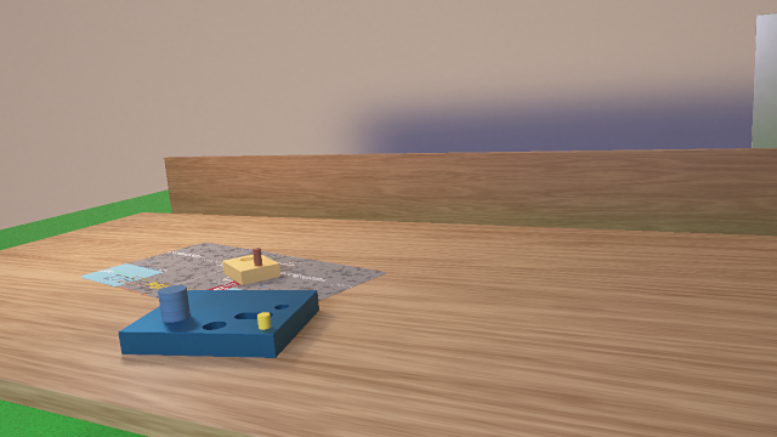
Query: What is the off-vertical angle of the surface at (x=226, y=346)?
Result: 0°
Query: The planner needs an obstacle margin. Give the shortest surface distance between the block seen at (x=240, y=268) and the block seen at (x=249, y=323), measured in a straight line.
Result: 107 mm
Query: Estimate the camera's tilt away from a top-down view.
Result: 78°
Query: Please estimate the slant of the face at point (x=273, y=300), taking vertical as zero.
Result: 88°
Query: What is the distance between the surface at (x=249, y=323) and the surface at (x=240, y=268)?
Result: 273 mm
